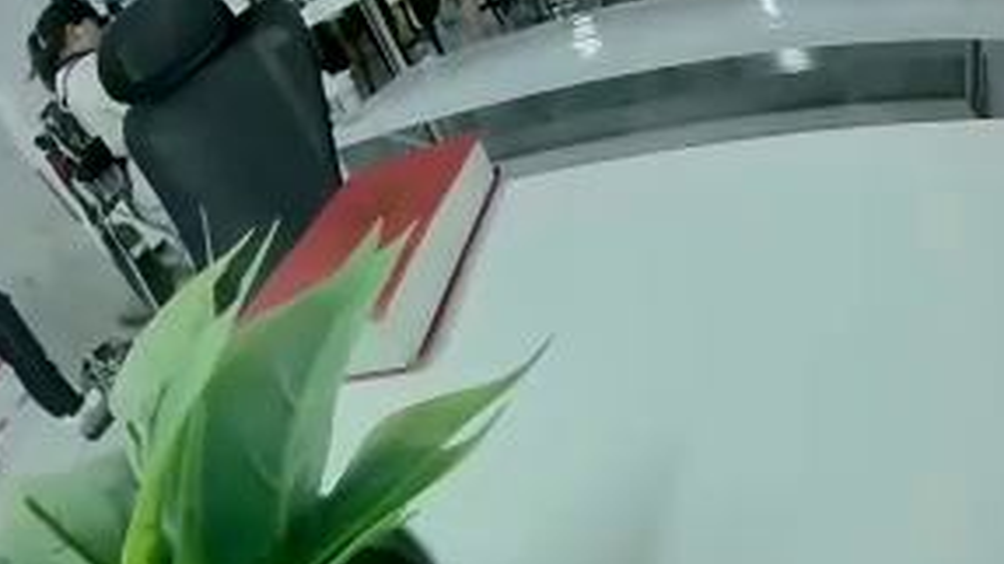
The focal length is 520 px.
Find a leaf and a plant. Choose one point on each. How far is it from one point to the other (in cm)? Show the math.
Leaf: pixel (271, 401), depth ≈ 11.7 cm
Plant: pixel (176, 558), depth ≈ 10.4 cm
Offset in the image plane ≈ 4.0 cm
Depth offset = 11.7 − 10.4 = 1.3 cm
Straight-line distance = √(offset in the image plane² + depth offset²) = √(4.0² + 1.3²) = 4.2 cm
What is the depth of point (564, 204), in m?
0.41
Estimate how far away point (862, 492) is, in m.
0.18
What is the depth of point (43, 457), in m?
2.38
